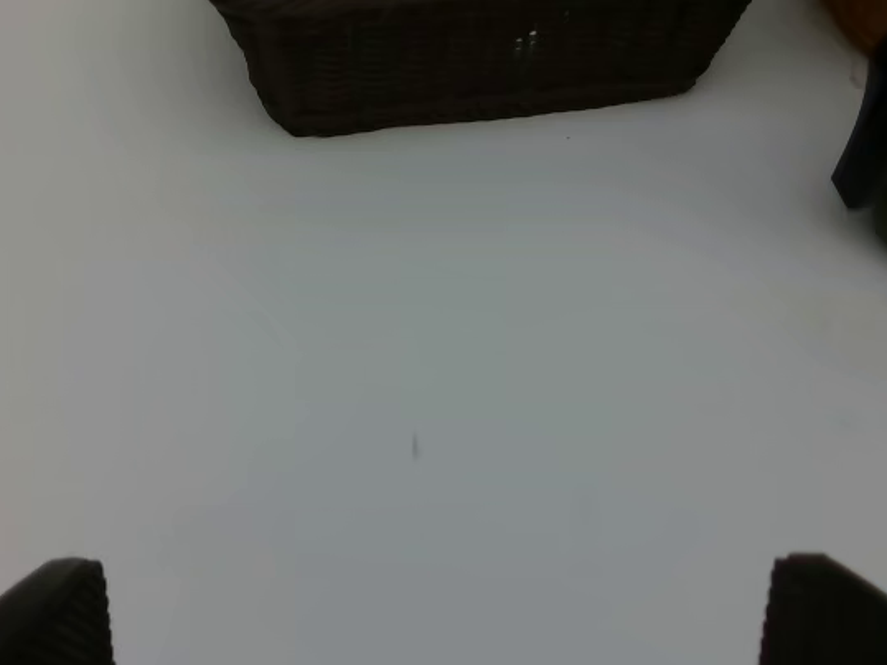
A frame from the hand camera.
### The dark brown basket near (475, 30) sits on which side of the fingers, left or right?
right

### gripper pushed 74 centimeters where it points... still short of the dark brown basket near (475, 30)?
nope

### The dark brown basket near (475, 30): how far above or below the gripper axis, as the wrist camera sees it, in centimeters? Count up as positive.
2.6

